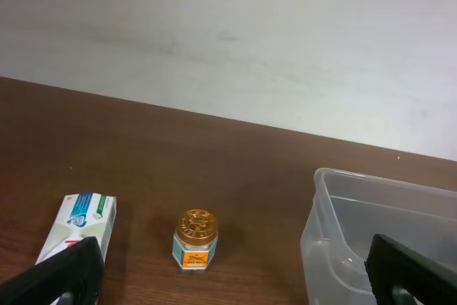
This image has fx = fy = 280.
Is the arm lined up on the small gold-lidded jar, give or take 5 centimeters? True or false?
False
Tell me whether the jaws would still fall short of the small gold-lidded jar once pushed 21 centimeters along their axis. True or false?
False
